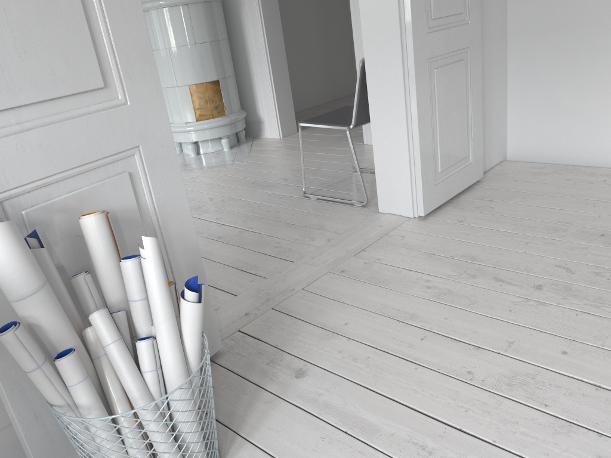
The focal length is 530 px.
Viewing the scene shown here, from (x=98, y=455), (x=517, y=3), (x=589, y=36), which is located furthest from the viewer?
(x=517, y=3)

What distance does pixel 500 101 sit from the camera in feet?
10.7

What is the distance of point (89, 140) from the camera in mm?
1332

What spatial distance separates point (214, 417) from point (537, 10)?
2867mm

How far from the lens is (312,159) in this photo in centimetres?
412

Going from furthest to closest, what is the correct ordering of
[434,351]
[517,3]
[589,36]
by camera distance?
1. [517,3]
2. [589,36]
3. [434,351]

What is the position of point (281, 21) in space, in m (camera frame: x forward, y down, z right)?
(5.86, -2.28, -0.26)

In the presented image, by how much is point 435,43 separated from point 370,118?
1.53ft

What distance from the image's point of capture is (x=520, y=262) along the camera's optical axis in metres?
2.14

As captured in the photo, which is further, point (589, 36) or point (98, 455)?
point (589, 36)

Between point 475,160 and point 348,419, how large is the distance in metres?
1.97

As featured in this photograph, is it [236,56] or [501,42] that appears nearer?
[501,42]

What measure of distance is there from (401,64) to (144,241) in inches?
66.1

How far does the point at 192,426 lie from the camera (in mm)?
1281

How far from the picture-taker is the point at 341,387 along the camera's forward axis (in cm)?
158

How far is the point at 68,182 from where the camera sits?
1306 mm

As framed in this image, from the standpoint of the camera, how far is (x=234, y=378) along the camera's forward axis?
1.70 m

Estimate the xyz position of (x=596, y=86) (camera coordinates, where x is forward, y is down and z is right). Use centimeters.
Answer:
(296, -78, 163)

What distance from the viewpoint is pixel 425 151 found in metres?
2.58

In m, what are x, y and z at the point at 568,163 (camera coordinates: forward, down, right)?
(3.21, -0.39, 1.60)

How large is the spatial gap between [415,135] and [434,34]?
47 cm

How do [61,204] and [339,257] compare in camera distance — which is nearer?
[61,204]

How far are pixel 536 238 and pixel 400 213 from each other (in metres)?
0.70
